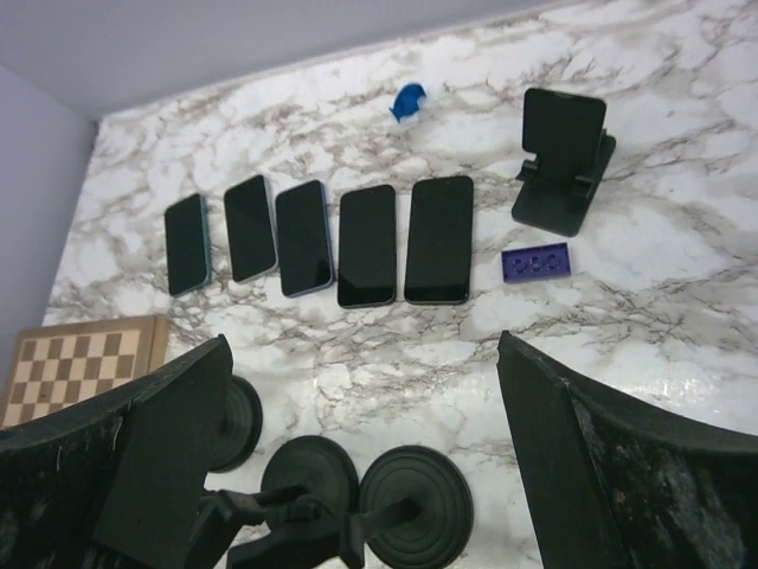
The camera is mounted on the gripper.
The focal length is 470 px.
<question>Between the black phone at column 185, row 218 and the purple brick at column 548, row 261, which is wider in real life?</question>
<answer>The black phone.</answer>
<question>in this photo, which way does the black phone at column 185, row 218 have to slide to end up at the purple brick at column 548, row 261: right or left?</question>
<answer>Right.</answer>
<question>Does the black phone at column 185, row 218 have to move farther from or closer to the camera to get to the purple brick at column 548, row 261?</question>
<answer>Closer.</answer>
